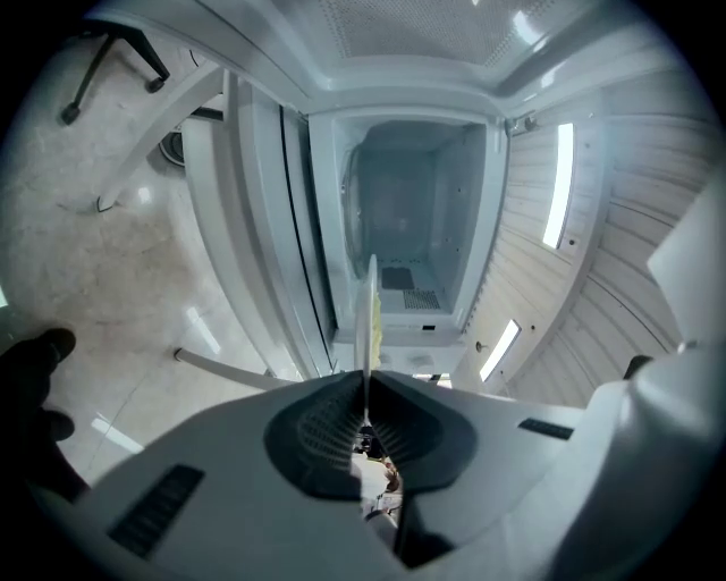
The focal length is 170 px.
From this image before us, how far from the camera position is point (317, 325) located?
0.900 feet

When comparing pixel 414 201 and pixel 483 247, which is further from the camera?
pixel 414 201

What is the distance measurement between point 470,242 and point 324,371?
0.325 m

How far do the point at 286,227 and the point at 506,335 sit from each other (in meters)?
2.360

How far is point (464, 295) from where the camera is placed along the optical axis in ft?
0.705

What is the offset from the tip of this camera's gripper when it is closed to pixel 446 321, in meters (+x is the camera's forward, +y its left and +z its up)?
(0.145, -0.120, -0.003)

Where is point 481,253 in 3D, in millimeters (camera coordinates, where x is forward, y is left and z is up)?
(180, -138, 40)

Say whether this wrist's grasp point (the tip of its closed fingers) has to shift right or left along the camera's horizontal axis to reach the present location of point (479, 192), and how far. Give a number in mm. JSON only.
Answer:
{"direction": "right", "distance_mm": 117}

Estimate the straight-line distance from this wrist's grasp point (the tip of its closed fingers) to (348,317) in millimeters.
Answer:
188

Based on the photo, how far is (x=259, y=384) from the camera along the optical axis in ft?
1.225

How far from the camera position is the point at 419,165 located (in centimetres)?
32.4

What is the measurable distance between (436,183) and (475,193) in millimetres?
213

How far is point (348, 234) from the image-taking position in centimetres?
26.2

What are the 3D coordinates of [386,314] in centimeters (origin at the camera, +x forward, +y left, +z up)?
(27.3, -3.3, -4.6)

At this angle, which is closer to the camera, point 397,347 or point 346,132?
point 346,132

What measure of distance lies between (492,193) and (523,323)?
7.800 feet

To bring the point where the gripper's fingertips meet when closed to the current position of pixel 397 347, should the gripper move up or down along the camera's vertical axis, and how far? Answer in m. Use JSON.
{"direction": "down", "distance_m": 0.045}

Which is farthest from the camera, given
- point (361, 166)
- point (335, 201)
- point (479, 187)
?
point (361, 166)

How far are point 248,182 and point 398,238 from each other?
1.161 feet

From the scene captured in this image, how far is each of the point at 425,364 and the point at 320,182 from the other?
13.00 inches

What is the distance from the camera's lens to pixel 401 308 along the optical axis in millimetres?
278

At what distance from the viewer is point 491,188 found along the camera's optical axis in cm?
14.4

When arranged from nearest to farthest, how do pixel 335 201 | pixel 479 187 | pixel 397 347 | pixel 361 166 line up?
1. pixel 479 187
2. pixel 335 201
3. pixel 397 347
4. pixel 361 166

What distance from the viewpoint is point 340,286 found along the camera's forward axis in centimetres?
27.5

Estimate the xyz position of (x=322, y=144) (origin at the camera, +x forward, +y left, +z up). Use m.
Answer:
(0.170, 0.053, 0.173)

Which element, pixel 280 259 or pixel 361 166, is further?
pixel 361 166

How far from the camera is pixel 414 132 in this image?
0.220 metres
